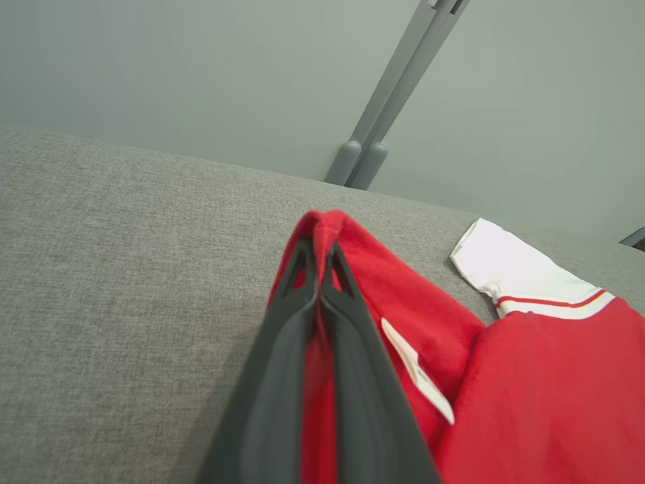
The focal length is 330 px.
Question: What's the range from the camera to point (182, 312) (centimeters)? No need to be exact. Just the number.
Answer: 14

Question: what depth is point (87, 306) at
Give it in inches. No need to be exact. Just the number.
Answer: 5

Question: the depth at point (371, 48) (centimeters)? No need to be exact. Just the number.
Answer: 42

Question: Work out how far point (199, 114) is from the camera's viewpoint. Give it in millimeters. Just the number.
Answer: 429

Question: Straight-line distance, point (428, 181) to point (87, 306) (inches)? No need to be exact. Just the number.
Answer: 24

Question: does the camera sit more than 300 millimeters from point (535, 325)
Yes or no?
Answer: no

